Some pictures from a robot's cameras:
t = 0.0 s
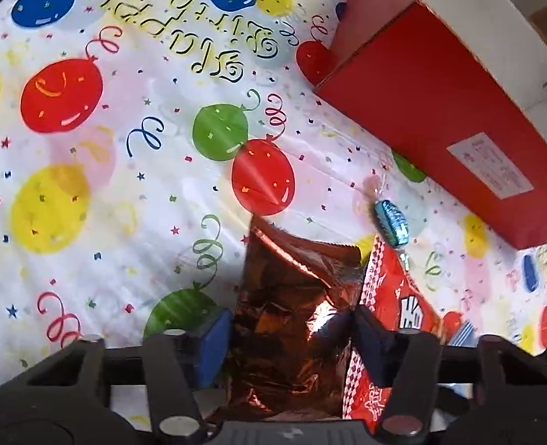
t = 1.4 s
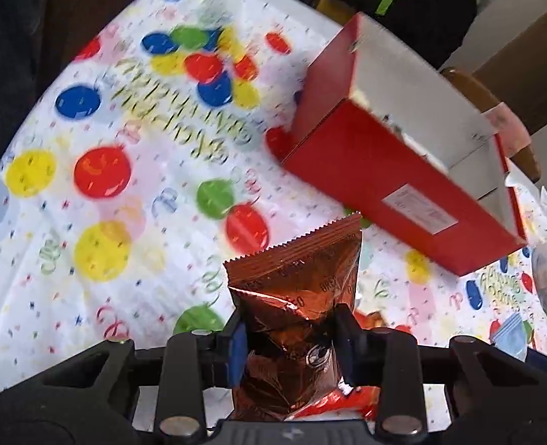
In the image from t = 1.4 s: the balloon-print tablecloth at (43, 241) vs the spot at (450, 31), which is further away The spot at (450, 31).
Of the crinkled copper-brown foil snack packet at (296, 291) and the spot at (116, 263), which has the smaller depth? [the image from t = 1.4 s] The crinkled copper-brown foil snack packet at (296, 291).
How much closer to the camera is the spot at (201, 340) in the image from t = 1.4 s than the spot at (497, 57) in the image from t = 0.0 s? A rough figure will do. 26 centimetres.
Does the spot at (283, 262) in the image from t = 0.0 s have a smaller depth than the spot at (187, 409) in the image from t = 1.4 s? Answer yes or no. No.
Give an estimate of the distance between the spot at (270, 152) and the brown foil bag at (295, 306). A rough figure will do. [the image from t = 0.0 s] Roughly 12 centimetres.
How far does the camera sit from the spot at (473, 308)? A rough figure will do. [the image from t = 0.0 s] Roughly 28 centimetres.
